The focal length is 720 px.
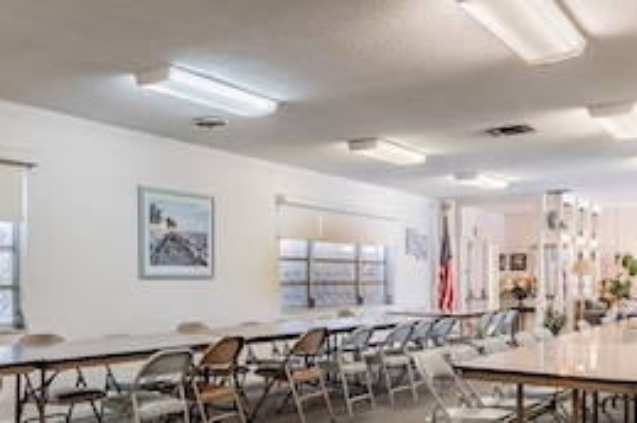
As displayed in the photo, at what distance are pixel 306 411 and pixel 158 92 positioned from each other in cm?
330

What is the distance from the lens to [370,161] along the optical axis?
915 centimetres

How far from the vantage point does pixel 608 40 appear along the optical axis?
491cm

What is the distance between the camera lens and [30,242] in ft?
18.6

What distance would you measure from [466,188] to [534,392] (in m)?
6.47

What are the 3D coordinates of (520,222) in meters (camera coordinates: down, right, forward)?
(0.34, 4.28, 17.59)

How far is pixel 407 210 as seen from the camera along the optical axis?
12.6 m

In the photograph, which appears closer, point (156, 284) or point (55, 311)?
point (55, 311)

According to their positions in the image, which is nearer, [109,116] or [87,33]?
[87,33]

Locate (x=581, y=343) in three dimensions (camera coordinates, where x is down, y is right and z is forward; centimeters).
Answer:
(106, 197, 615)

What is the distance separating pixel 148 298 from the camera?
691 centimetres

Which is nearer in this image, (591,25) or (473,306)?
(591,25)

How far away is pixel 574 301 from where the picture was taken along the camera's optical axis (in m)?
13.9

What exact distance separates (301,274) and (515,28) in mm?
5752

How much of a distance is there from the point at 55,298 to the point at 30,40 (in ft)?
8.19

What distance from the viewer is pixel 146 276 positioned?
6864mm

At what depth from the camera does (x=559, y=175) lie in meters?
10.8

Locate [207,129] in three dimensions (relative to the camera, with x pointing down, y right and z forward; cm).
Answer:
(-78, -108, 688)

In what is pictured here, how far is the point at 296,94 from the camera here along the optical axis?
5.78m

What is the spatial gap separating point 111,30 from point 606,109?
421 centimetres

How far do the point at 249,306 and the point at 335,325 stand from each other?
1.14 m

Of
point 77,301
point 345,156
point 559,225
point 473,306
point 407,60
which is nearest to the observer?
point 407,60

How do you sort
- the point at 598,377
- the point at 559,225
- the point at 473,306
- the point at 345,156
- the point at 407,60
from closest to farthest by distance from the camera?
1. the point at 598,377
2. the point at 407,60
3. the point at 345,156
4. the point at 559,225
5. the point at 473,306
